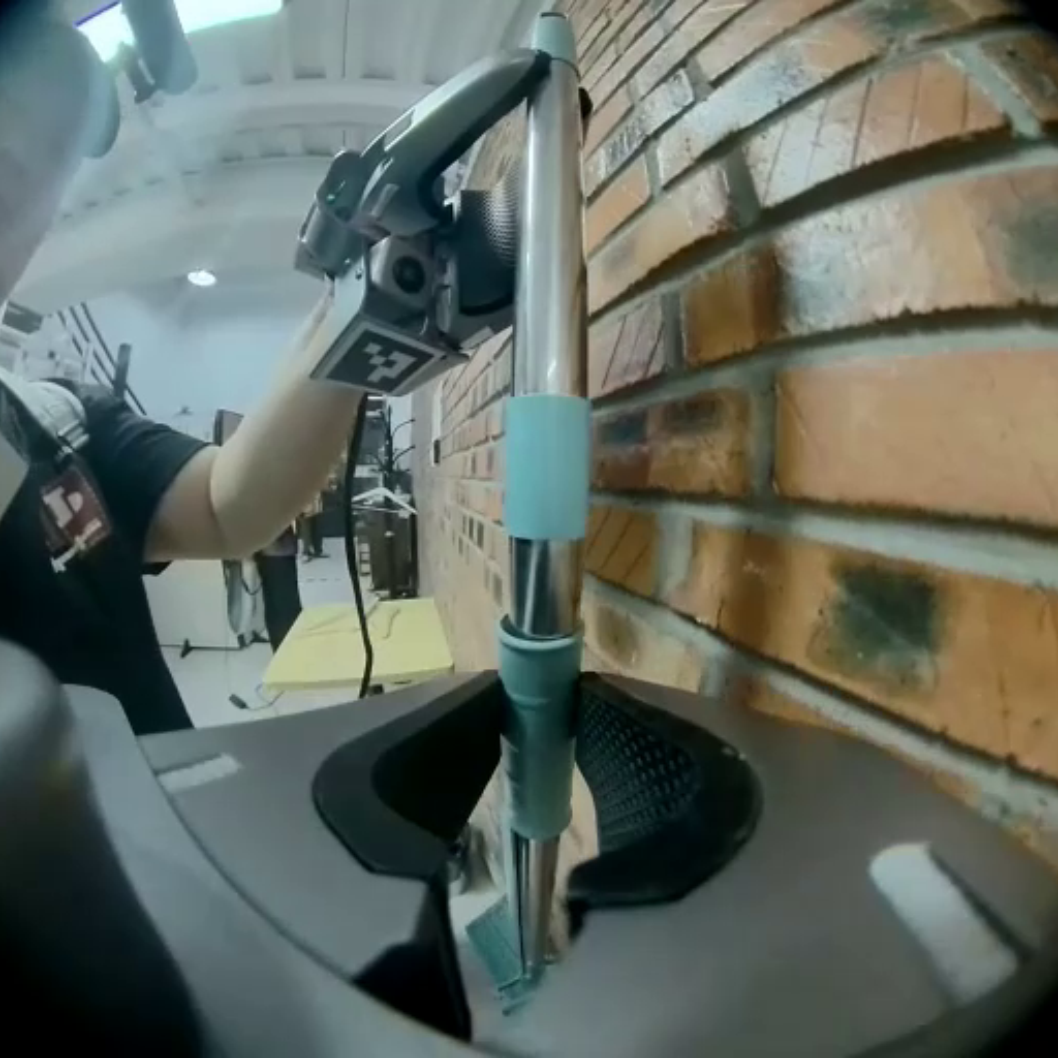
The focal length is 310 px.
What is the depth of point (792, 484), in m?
0.096
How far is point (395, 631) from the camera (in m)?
1.140
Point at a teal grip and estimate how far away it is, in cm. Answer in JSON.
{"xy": [546, 430], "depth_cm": 8.3}
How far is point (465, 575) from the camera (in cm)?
67.2
